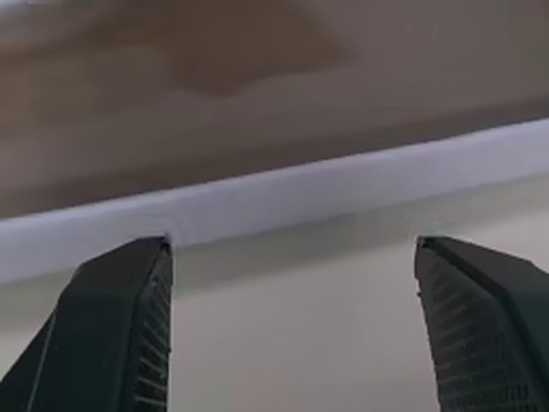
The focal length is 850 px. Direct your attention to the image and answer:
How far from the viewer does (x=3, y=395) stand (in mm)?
66

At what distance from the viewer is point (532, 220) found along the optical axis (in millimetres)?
171

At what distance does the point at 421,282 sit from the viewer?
0.327ft

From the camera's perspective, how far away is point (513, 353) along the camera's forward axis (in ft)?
0.235

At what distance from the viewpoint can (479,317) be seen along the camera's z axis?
0.080 meters

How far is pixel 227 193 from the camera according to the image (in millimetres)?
141

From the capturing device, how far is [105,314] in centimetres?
7.3
